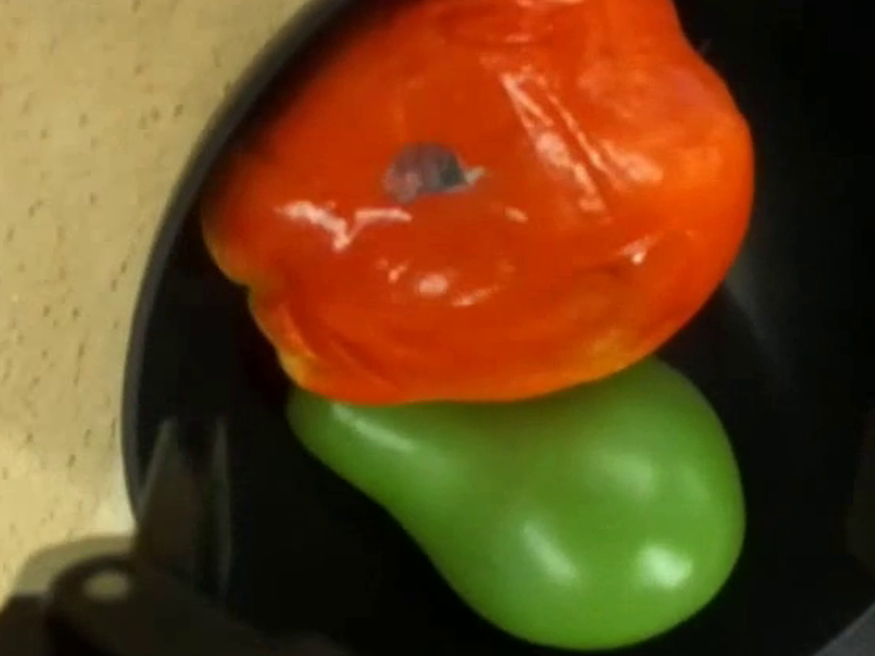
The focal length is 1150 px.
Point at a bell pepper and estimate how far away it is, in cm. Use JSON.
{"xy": [478, 203], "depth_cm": 16.5}
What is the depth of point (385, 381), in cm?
18.5
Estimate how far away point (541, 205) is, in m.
0.166
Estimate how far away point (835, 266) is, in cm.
24.0
